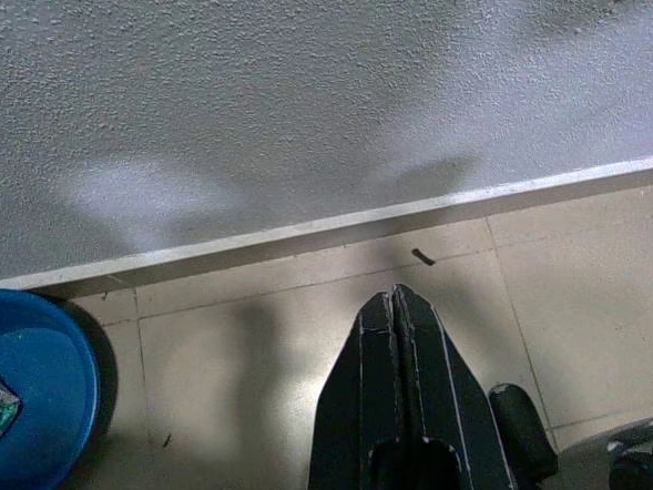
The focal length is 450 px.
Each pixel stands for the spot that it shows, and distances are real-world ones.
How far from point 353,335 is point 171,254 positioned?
1.749ft

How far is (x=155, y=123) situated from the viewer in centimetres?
31.2

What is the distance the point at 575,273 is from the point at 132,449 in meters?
0.709

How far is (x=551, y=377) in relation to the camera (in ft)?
2.166

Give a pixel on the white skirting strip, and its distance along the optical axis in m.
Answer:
[343, 220], 0.602 m

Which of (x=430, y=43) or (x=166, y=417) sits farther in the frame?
(x=166, y=417)

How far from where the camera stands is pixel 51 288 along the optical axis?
1.936 feet

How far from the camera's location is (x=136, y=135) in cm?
32.1

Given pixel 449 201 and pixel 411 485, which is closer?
pixel 411 485

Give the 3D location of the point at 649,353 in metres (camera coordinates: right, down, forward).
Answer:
(0.496, 0.166, 0.677)

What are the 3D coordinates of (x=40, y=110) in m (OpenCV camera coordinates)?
(-0.174, -0.082, 0.275)

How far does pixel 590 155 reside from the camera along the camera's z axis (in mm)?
576

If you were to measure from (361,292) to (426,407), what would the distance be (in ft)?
2.046

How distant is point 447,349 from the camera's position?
81 millimetres

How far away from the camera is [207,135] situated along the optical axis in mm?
341

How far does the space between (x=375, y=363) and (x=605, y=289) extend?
0.755m

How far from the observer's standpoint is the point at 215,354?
0.659 m

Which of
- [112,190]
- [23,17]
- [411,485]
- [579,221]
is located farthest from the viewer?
[579,221]
